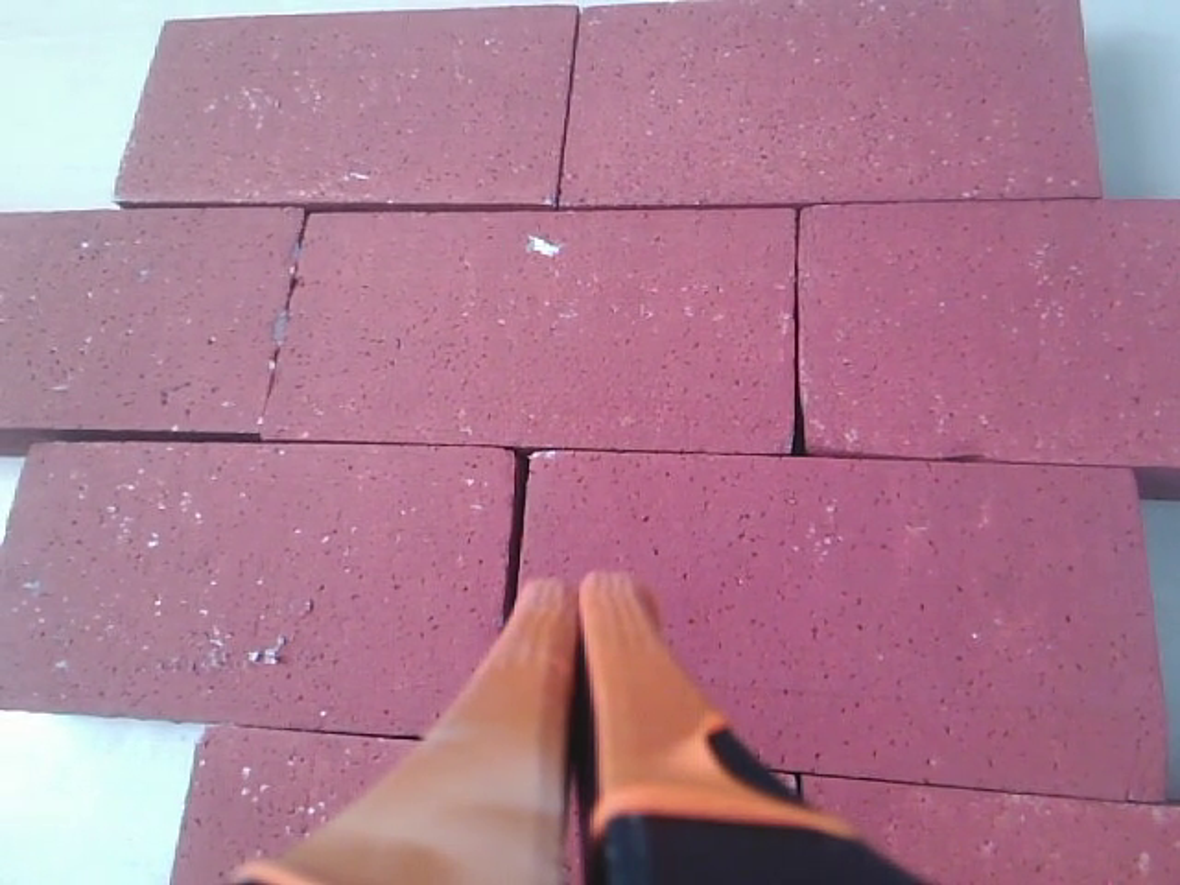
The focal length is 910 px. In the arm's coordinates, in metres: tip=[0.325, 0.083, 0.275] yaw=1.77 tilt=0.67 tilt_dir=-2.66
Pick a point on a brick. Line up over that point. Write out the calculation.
Brick: pixel (911, 622)
Going straight down, the gripper lands at: (706, 664)
Gap right in the picture ≈ 0.077 m
Gap up in the picture ≈ 0.017 m
Picture right, in the arm's axes = (cos(yaw), sin(yaw)) = (cos(1.77), sin(1.77)) = (-0.198, 0.980)
Picture up, in the arm's axes = (-sin(yaw), cos(yaw)) = (-0.980, -0.198)
Move = gap right × picture right + gap up × picture up = 0.077 × (-0.198, 0.980) + 0.017 × (-0.980, -0.198) = (-0.032, 0.072) m
Target = tip + move = (0.325, 0.083) + (-0.032, 0.072) = (0.293, 0.155) m
Distance to move = √((-0.032)² + 0.072²) = 0.079 m
Lined up already (within 0.02 m)? 0.079 ≥ 0.02, so no
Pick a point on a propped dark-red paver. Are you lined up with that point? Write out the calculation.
Propped dark-red paver: pixel (247, 585)
Going straight down, the gripper lands at: (706, 664)
Gap right in the picture ≈ -0.197 m
Gap up in the picture ≈ 0.031 m
Picture right, in the arm's axes = (cos(yaw), sin(yaw)) = (cos(1.77), sin(1.77)) = (-0.198, 0.980)
Picture up, in the arm's axes = (-sin(yaw), cos(yaw)) = (-0.980, -0.198)
Move = gap right × picture right + gap up × picture up = -0.197 × (-0.198, 0.980) + 0.031 × (-0.980, -0.198) = (0.009, -0.199) m
Target = tip + move = (0.325, 0.083) + (0.009, -0.199) = (0.334, -0.116) m
Distance to move = √(0.009² + (-0.199)²) = 0.199 m
Lined up (within 0.02 m)? 0.199 ≥ 0.02, so no
